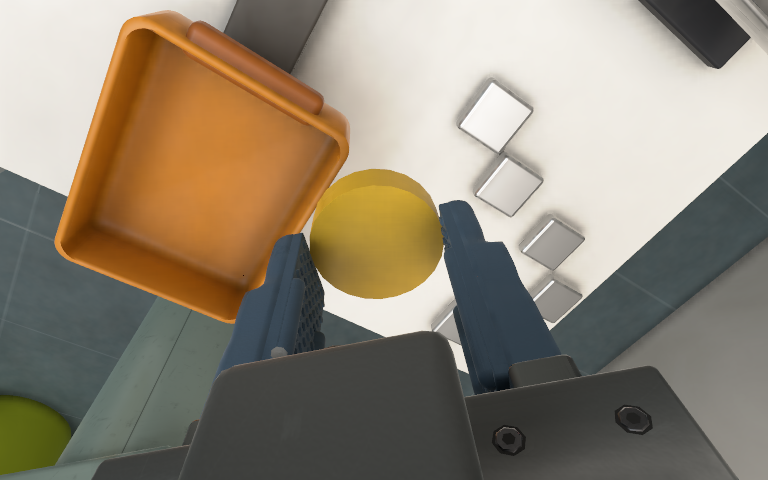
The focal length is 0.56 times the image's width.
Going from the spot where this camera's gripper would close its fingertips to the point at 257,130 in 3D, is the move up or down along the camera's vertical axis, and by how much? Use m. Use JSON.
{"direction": "up", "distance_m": 0.059}

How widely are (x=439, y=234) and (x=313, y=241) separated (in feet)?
0.15

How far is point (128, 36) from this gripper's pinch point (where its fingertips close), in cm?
12.7

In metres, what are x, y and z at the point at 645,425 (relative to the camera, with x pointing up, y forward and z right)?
(-0.026, 0.061, 0.036)

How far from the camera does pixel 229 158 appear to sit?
0.747 feet

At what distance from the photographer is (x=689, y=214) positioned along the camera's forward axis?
1.35 m

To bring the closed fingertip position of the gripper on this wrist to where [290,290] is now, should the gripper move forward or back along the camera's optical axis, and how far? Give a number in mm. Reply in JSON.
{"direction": "back", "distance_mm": 33}

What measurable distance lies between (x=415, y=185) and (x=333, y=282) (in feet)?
0.15

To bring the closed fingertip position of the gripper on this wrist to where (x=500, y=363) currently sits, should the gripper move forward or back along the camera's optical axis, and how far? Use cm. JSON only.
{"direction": "back", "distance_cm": 7.0}

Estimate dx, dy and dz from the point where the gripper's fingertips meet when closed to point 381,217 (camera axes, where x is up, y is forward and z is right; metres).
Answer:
(0.011, -0.008, 0.001)

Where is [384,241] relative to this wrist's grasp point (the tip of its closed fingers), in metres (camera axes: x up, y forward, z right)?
(0.003, -0.003, 0.002)

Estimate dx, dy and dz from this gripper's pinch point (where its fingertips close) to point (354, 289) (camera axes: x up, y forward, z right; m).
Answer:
(-0.015, 0.008, -0.009)

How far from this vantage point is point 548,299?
35.4cm

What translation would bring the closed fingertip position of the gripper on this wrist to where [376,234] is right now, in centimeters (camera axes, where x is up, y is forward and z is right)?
(0.6, -0.5, -0.1)

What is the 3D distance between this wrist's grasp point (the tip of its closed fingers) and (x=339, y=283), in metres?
0.02

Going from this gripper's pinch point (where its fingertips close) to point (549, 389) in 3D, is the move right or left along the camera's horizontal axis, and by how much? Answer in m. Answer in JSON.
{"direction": "right", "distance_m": 0.028}

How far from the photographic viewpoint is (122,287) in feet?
4.56

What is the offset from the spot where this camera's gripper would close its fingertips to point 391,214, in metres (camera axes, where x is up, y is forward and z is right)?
(0.012, -0.009, 0.005)

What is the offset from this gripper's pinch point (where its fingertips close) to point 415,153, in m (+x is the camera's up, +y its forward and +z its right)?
(0.062, 0.135, 0.023)

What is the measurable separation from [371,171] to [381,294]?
0.05 metres
